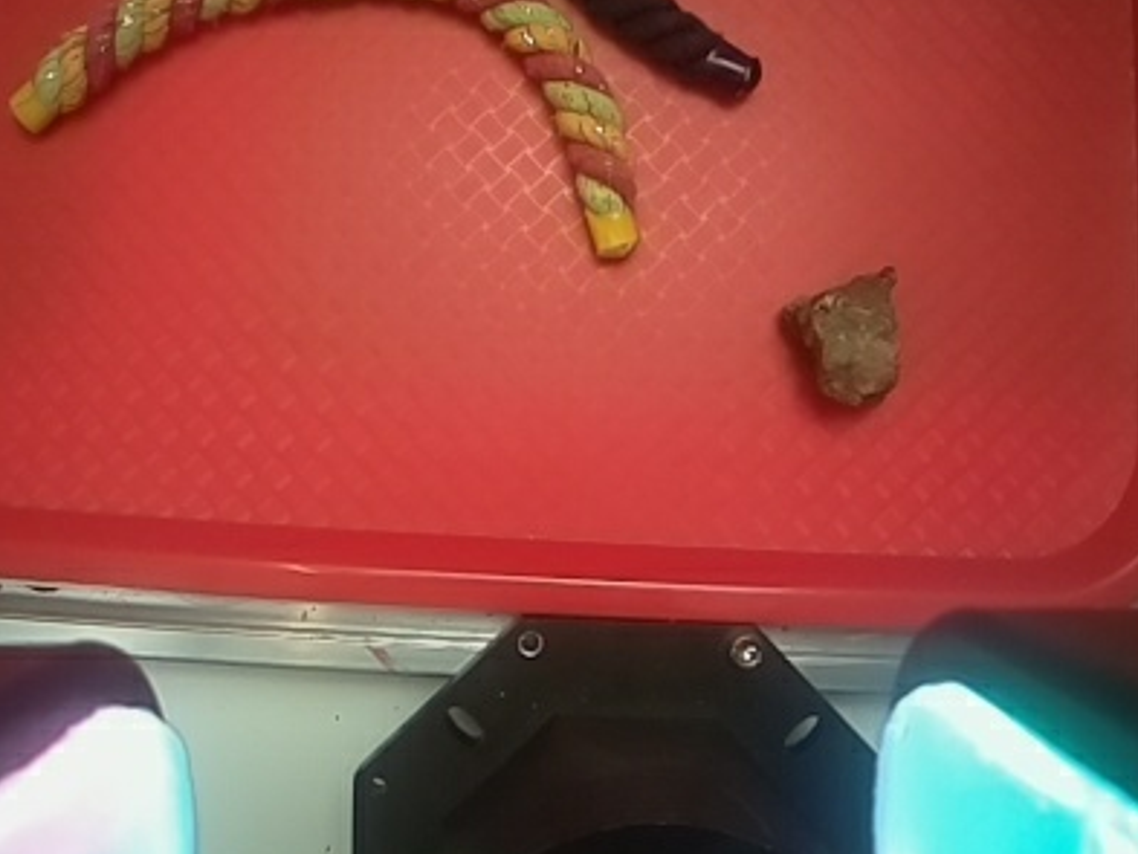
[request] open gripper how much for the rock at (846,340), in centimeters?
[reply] about 2.8 centimeters
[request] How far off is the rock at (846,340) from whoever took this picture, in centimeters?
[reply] about 25.7 centimeters
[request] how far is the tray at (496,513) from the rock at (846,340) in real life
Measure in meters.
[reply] about 0.110 meters
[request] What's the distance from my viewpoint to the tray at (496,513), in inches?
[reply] about 11.1 inches
